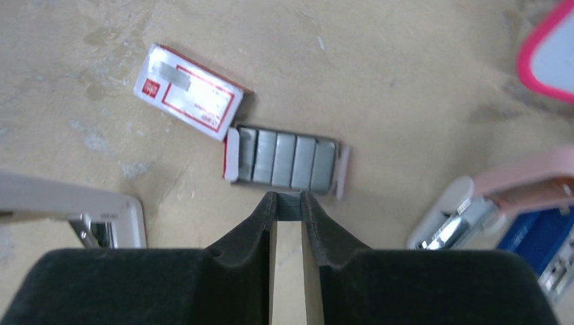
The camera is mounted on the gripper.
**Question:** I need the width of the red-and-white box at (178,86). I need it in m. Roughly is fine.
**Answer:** ~0.04 meters

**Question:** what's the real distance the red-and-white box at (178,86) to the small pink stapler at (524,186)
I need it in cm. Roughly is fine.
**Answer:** ~21 centimeters

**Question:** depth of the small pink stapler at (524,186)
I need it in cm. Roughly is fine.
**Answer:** ~15 centimeters

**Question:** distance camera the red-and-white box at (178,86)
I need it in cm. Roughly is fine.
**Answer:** ~19 centimeters

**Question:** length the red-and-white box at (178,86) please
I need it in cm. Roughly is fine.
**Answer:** ~7 centimeters

